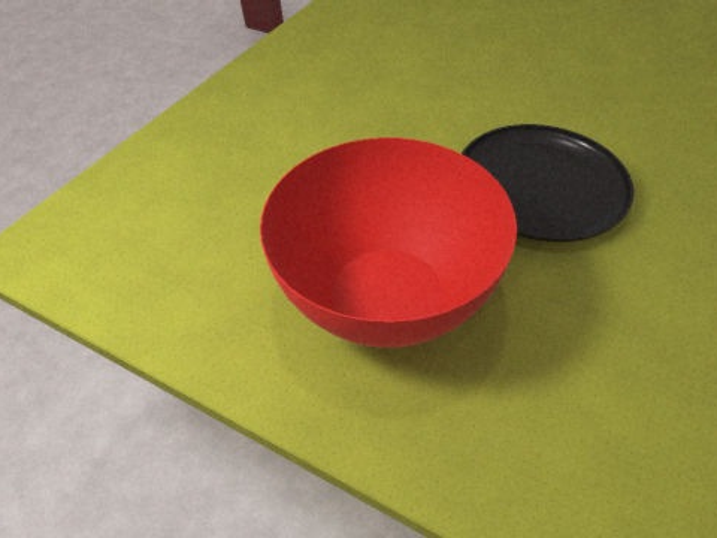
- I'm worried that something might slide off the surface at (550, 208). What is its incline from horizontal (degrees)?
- 0°
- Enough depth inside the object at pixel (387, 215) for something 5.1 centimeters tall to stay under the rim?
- yes
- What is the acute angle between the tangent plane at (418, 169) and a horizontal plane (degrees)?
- 76°
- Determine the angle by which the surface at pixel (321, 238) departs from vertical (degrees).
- 35°
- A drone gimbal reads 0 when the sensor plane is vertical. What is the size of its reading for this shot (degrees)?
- 51°
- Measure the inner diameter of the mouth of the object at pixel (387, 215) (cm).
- 22.0 centimeters
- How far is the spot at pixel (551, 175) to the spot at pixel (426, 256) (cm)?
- 21.2 centimeters
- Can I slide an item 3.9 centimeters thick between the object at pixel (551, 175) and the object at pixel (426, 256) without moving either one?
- yes
